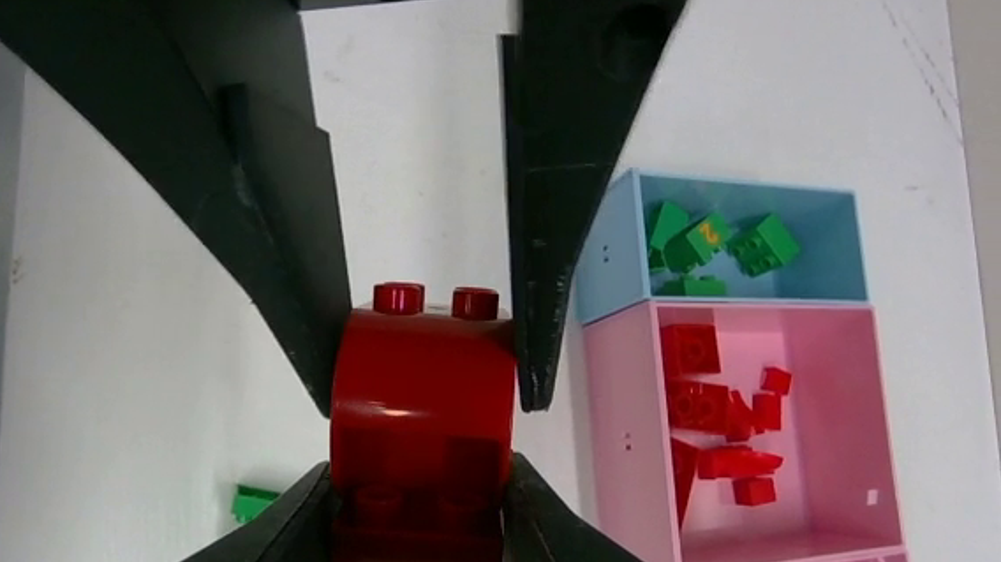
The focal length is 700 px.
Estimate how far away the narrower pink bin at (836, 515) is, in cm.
42.3
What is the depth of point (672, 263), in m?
0.455
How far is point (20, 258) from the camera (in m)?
0.345
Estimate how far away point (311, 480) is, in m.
0.129
